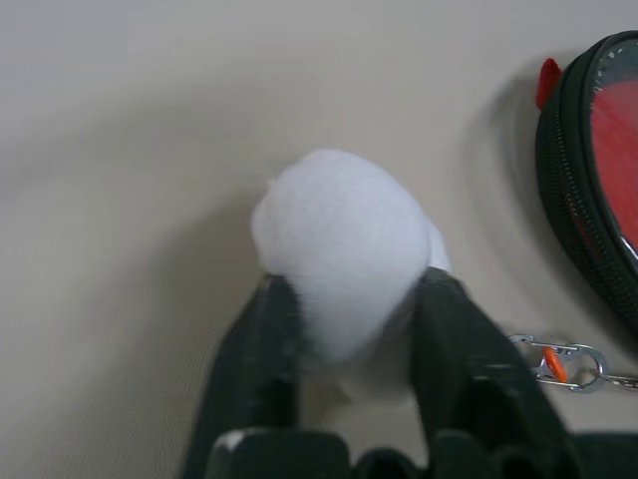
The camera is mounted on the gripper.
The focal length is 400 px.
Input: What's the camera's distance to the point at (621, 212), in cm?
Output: 14.0 cm
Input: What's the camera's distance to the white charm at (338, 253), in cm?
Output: 7.8 cm
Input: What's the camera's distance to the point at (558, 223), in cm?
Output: 14.4 cm
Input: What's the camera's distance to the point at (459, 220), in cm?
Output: 14.6 cm
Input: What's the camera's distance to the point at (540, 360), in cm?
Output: 12.8 cm
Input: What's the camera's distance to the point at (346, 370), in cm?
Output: 8.2 cm
